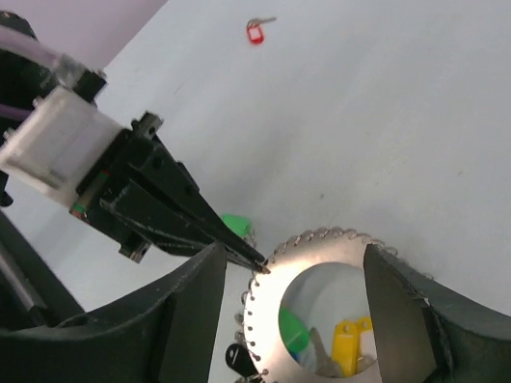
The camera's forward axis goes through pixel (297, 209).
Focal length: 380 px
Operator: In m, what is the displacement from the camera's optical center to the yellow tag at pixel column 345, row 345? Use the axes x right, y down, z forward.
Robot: 0.038, 0.109, 0.298
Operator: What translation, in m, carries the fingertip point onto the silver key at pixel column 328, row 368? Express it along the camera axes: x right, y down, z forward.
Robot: 0.026, 0.109, 0.148
